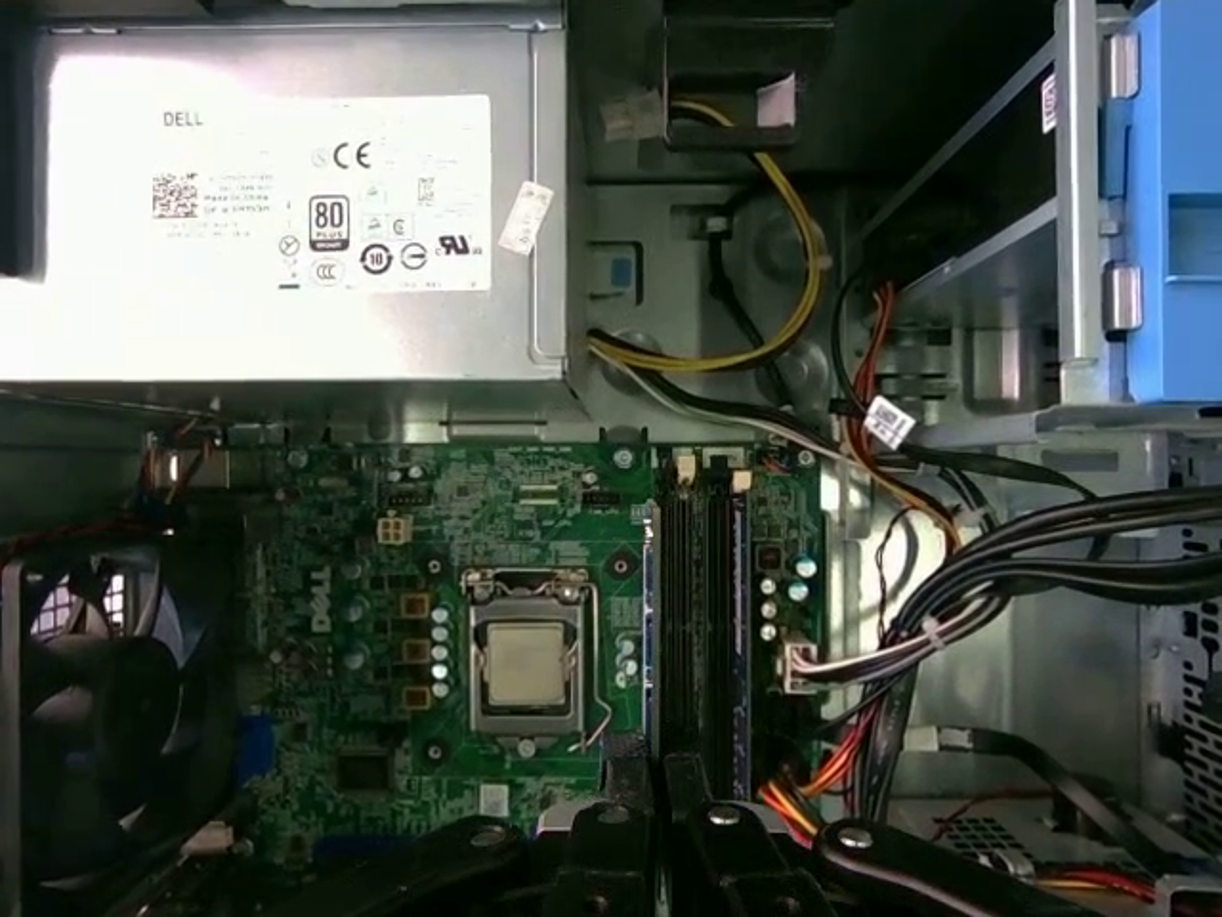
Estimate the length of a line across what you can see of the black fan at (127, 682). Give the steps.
Physical span ≈ 8.6 cm
Endpoints: (125, 545), (130, 864)
Span in the image = √((130 − 125)² + (864 − 545)²) = 319 px
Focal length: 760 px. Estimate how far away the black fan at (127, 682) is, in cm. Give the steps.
Depth = focal length × physical span / span in the image = 760 × 8.6 / 319 = 20.5 cm
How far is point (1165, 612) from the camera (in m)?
0.310
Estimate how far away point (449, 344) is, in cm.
16.3
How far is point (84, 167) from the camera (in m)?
0.165
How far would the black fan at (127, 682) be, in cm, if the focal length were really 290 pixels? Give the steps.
Depth = focal length × physical span / span in the image = 290 × 8.6 / 319 = 7.8 cm
